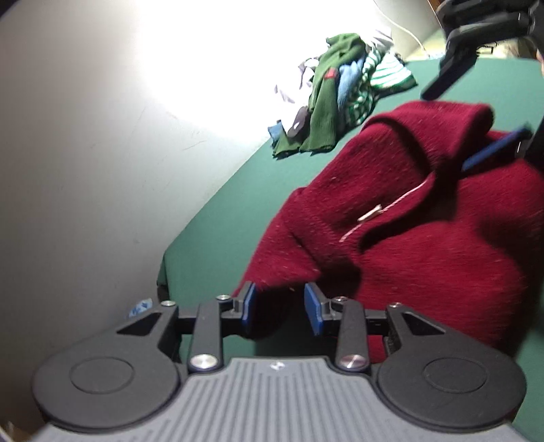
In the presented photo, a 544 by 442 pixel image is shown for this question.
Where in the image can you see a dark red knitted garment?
[425, 238]

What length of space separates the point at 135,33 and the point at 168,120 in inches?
10.53

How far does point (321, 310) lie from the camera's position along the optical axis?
0.107 metres

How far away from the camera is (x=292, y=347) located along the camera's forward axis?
0.235 metres

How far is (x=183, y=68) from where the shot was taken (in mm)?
513

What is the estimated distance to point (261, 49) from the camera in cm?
57.7

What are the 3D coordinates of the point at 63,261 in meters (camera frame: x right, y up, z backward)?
(-0.607, -0.099, -0.510)

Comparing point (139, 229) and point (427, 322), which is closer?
point (427, 322)

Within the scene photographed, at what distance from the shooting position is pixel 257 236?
1.326 feet

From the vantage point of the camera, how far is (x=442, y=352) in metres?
0.053

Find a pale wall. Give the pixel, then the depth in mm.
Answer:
(85,153), 470 mm

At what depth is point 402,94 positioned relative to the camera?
0.400 m

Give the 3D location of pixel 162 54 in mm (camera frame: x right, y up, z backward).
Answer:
(-294, 428, -474)

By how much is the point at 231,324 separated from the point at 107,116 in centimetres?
62.6

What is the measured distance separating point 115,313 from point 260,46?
0.889 meters

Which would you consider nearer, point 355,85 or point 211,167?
point 355,85

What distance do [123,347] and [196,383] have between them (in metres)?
0.026

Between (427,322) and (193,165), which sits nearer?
(427,322)

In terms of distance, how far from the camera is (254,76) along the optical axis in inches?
23.57
